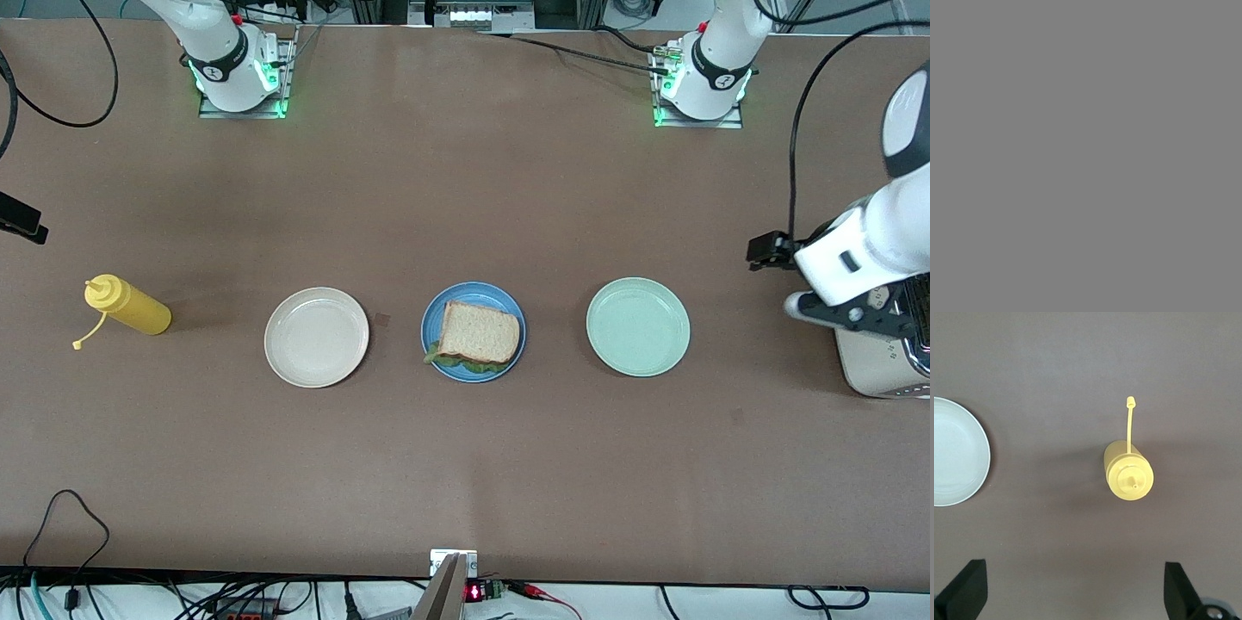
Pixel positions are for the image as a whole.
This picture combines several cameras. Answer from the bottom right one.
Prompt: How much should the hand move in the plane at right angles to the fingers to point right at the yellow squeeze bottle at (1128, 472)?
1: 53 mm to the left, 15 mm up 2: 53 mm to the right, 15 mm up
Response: 2

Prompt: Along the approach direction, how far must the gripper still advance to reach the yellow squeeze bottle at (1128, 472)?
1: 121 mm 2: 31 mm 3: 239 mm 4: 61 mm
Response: 3

